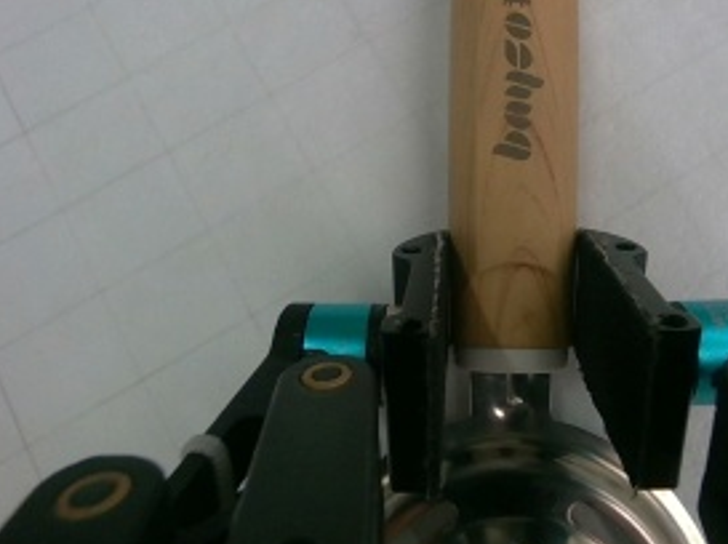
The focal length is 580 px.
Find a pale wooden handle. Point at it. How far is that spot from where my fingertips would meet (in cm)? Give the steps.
Where the fingertips would meet: at (498, 292), depth ≈ 11.2 cm
Pale wooden handle: at (513, 81), depth ≈ 9.0 cm
Ahead = object depth - fingertip depth = 9.0 - 11.2 = -2.2 cm
Right of the fingertips ≈ 0.1 cm
Down from the fingertips ≈ -3.4 cm
Total distance = sqrt(ahead^2 + right^2 + down^2) = sqrt((-2.2)^2 + 0.1^2 + (-3.4)^2) = 4.1 cm
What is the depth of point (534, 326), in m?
0.087
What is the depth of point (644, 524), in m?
0.084
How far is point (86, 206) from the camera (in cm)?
11.7
